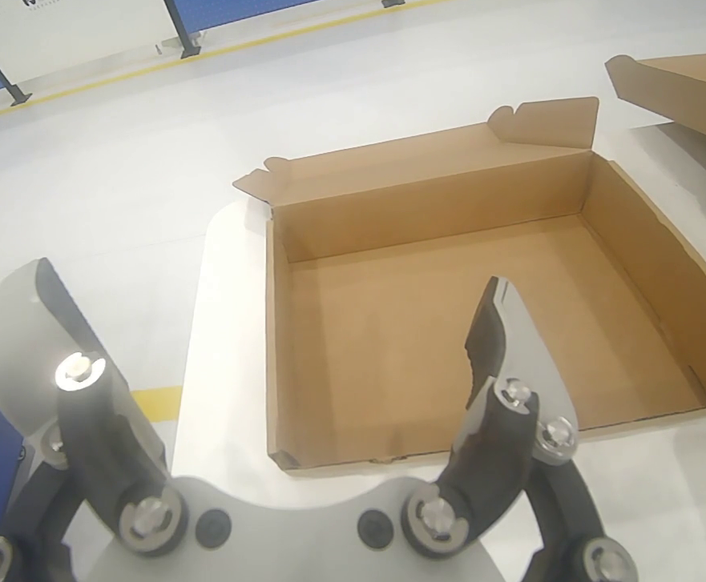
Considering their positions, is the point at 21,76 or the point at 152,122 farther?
the point at 21,76

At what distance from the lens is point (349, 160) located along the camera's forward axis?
56.7cm

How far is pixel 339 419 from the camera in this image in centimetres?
31.3

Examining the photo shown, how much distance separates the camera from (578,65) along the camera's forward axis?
1.898m

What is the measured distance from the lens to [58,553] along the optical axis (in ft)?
0.229

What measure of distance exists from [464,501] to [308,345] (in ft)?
0.941

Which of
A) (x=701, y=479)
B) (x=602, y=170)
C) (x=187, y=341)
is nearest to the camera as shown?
(x=701, y=479)

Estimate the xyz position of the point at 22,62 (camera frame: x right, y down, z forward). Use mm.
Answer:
(-2608, -1811, 2507)

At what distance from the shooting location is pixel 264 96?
2.098 meters

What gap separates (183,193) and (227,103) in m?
0.794

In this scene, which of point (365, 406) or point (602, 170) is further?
point (602, 170)

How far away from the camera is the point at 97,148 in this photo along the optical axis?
6.557ft

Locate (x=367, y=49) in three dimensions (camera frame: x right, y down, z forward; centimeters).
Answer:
(9.8, -149.4, 228.4)

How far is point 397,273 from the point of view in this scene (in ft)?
1.281

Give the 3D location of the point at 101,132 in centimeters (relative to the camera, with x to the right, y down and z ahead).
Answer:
(-155.1, -98.0, 210.7)

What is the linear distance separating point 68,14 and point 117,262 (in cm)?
234.6

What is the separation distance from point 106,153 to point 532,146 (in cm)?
229.0

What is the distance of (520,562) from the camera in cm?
25.4

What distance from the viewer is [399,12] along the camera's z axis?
100.65 inches

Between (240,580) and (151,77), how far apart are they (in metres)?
3.251

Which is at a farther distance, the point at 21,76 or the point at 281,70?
the point at 21,76

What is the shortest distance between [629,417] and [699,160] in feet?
1.096

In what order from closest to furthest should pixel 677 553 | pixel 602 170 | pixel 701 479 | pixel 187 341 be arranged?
1. pixel 677 553
2. pixel 701 479
3. pixel 602 170
4. pixel 187 341
